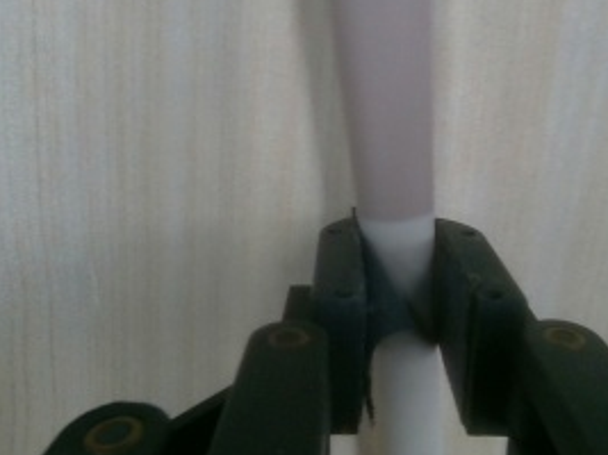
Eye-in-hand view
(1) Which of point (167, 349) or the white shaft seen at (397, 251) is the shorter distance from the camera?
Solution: The white shaft seen at (397, 251).
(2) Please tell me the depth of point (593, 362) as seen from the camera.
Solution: About 6.1 cm.
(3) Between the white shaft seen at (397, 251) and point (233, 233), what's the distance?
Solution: About 4.1 cm.
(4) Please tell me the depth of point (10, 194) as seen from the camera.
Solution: About 11.0 cm.
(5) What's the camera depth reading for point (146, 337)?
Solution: About 12.1 cm.
